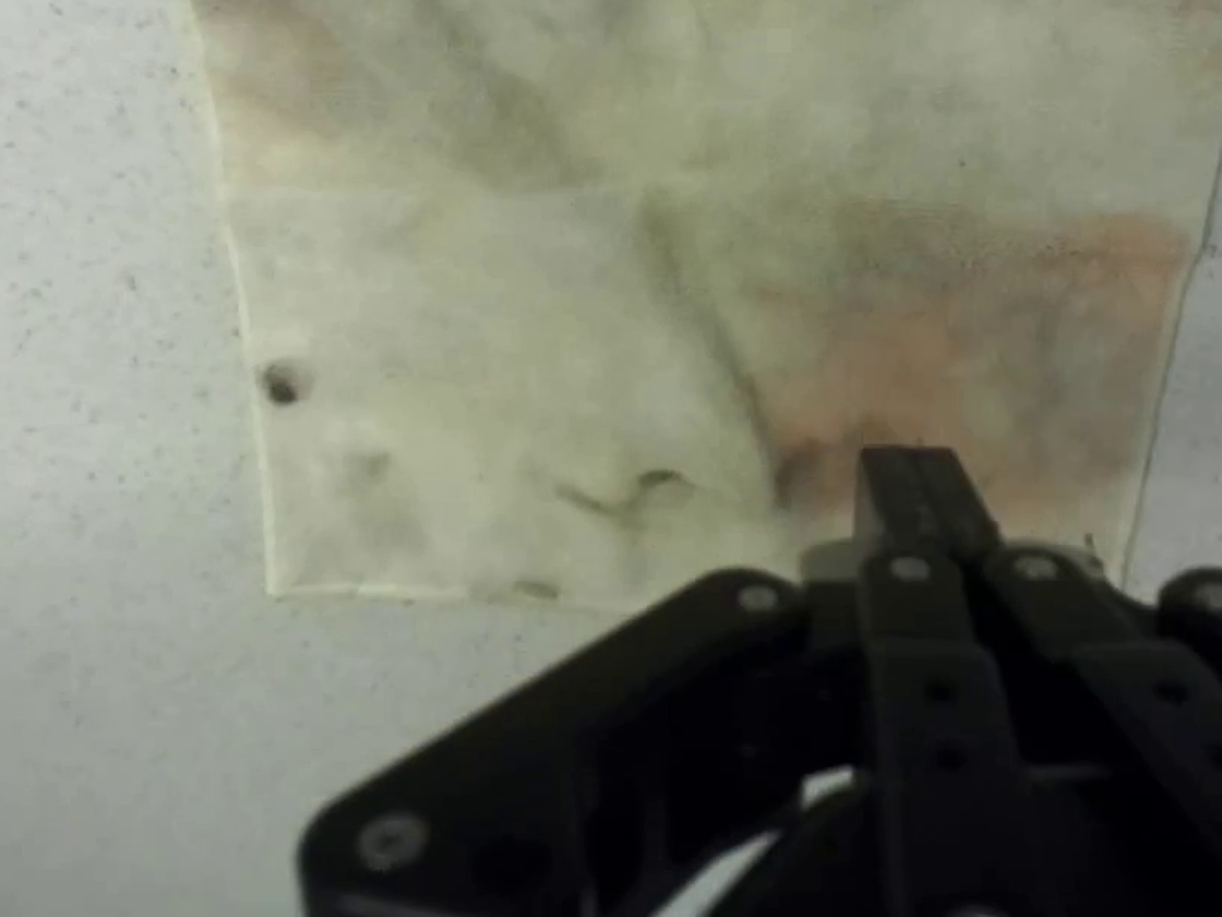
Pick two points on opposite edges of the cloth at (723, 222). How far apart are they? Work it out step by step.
Actual span ≈ 28.4 cm
Edge pixels: (225, 222), (1204, 222)
Apparent span = 1204 − 225 = 979 px
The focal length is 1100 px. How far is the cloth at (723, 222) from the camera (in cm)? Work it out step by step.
Depth = focal length × actual span ÷ apparent span = 1100 × 28.4 ÷ 979 = 31.9 cm
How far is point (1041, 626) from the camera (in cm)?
11.6
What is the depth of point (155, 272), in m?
0.333
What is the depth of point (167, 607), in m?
0.394
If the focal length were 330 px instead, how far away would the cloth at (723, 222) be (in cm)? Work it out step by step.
Depth = focal length × actual span ÷ apparent span = 330 × 28.4 ÷ 979 = 9.6 cm
